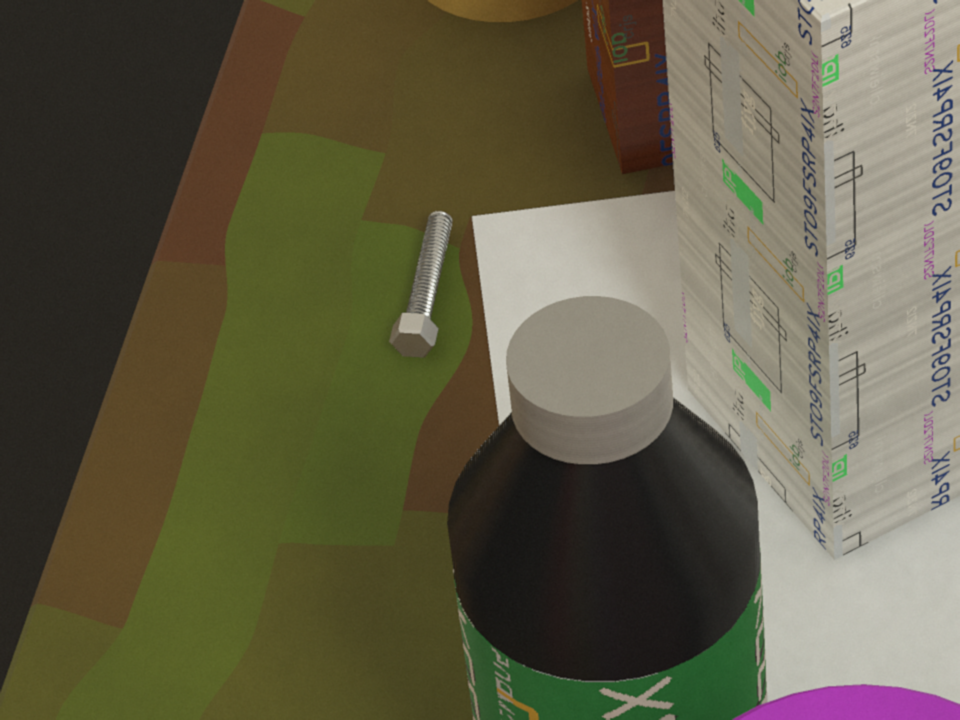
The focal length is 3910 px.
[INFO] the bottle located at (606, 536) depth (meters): 0.72
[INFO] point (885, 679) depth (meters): 0.84
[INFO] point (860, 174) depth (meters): 0.78
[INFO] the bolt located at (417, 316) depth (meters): 0.91
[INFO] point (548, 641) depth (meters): 0.73
